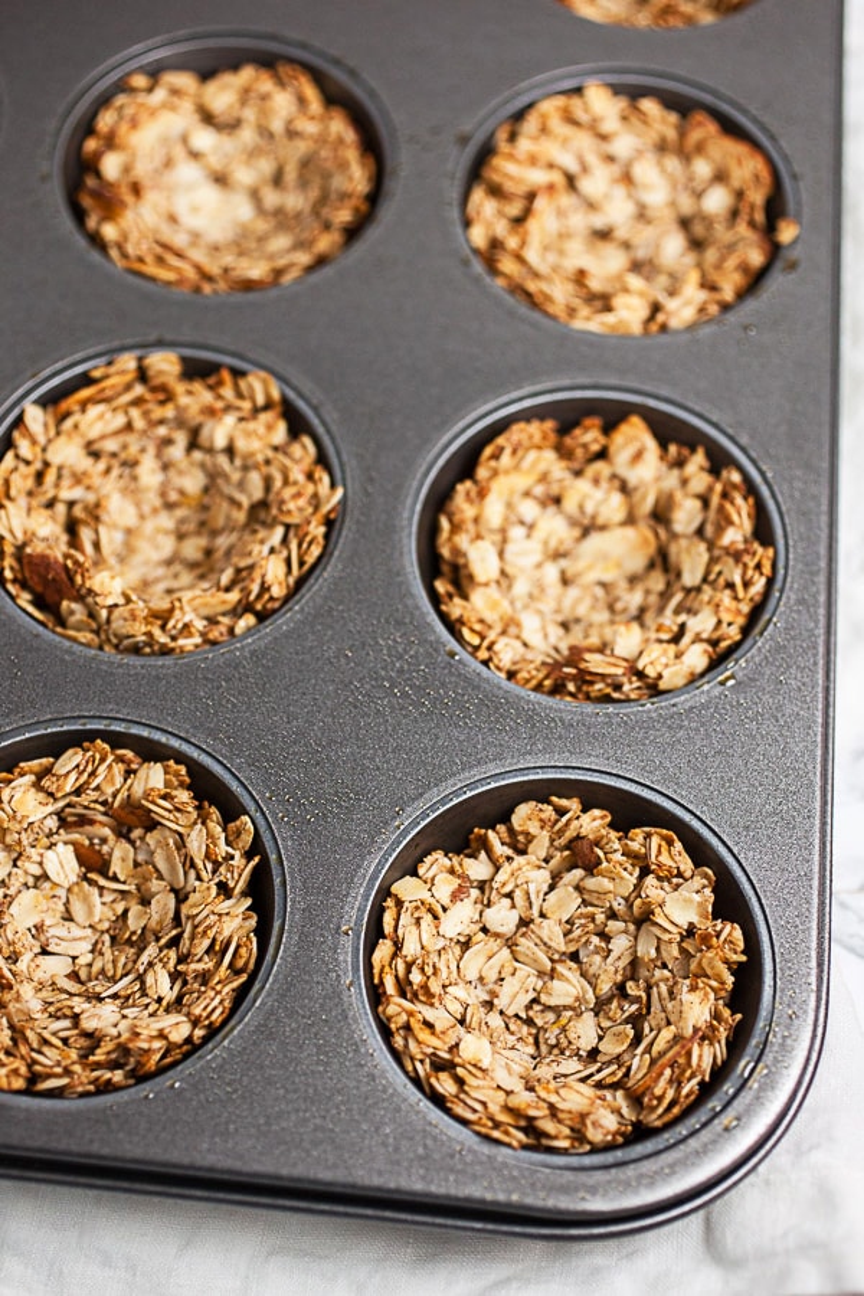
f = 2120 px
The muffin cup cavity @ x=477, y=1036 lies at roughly 13.5 inches from the camera.
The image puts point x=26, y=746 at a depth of 14.3 inches.
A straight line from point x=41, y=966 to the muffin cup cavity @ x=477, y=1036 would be 2.9 inches long.
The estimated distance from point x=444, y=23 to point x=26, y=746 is 7.3 inches.
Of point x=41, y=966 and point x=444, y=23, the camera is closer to point x=41, y=966.
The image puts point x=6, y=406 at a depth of 15.5 inches.
